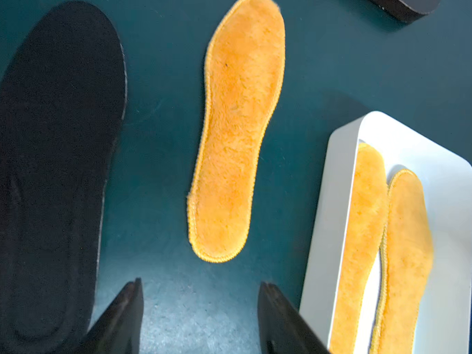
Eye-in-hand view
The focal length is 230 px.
Question: Relative move from jaws to the orange-yellow insole seen at 245,55? Answer in m. A rough figure will do.
Answer: 0.04 metres to the right / 0.08 metres up / 0.17 metres forward

Question: State the distance between the gripper fingertips and the black insole seen at 61,98. Answer in m. A rough figure will do.
Answer: 0.15 metres

